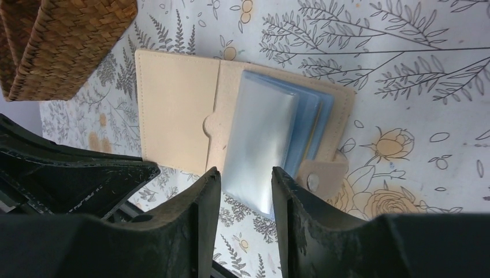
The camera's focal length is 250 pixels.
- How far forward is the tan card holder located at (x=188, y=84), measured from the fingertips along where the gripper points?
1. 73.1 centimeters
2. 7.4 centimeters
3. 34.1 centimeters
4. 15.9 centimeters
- 2.
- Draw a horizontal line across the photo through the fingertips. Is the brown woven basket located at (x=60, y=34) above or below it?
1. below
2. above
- 2.
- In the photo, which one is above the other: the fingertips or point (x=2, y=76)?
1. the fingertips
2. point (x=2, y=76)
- 2.
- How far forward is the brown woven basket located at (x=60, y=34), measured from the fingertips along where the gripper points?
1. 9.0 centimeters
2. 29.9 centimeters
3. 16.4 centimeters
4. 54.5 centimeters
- 3.
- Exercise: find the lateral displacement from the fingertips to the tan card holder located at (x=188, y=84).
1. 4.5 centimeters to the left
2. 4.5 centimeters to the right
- 1.
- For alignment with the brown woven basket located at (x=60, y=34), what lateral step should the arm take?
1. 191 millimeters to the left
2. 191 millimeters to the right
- 1.
